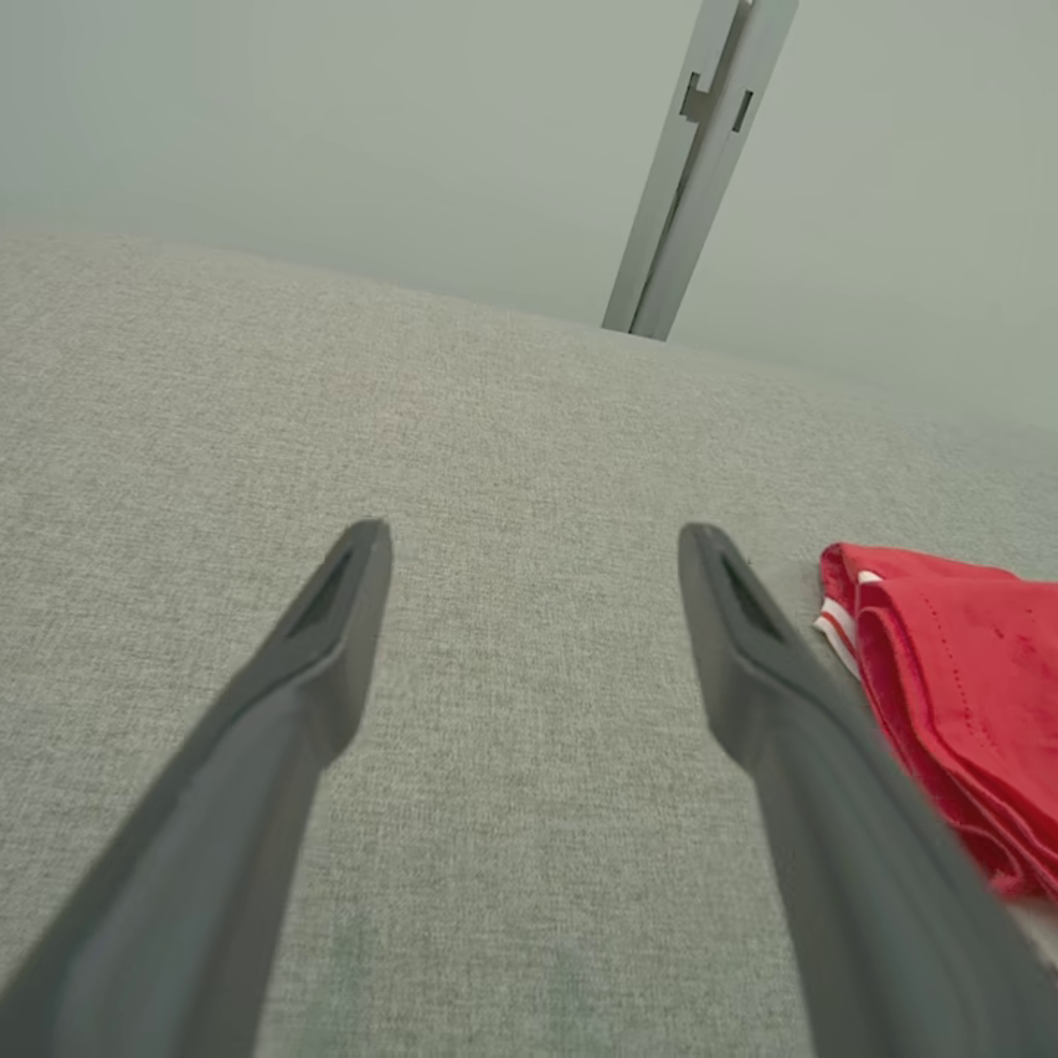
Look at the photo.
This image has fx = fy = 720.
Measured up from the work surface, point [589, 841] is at 0.0 in.
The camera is 6.9 in above the work surface.
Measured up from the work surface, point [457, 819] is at 0.0 in.
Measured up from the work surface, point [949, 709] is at 1.0 in.
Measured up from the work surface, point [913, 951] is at 4.8 in.
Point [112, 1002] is 4.3 in above the work surface.
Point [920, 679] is 1.1 in above the work surface.
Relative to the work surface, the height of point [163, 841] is 4.3 in.
